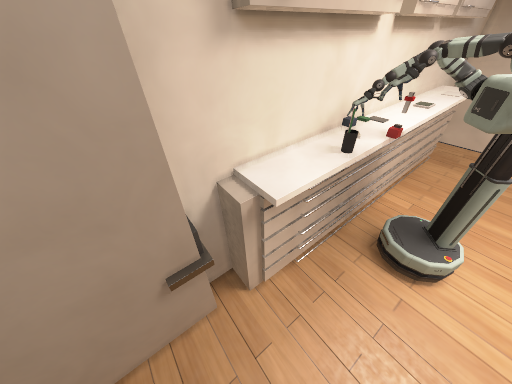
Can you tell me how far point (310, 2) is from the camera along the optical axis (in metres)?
0.849

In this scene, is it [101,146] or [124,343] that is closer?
[101,146]

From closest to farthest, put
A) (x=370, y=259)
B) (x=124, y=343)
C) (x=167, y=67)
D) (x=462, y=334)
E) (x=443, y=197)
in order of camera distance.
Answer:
1. (x=167, y=67)
2. (x=124, y=343)
3. (x=462, y=334)
4. (x=370, y=259)
5. (x=443, y=197)

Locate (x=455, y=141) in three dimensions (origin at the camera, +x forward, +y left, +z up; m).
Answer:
(3.300, -3.292, 0.833)

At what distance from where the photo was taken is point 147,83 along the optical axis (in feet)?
2.422

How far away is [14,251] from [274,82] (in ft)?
3.943

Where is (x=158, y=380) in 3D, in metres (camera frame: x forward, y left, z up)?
(1.140, 0.556, -1.074)

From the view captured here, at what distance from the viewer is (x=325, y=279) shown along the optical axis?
157.7cm

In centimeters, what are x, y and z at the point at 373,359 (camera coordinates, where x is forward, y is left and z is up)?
(118.1, -69.4, -98.9)

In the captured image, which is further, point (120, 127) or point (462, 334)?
point (462, 334)

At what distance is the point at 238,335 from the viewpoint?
129.9cm

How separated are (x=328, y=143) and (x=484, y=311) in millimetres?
1557

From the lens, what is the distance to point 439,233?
1472 millimetres

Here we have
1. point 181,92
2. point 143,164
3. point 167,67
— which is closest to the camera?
point 143,164

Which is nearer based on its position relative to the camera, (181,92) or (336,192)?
(181,92)

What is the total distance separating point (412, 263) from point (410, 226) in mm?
345

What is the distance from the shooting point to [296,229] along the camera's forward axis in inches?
56.31

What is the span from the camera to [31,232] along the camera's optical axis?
57.5 centimetres

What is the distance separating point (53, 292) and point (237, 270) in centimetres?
108.3

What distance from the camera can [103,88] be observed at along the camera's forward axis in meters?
0.523

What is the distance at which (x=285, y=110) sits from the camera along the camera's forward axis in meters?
1.213

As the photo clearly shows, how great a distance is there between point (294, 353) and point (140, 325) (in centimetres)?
90.0

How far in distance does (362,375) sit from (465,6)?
2.963m
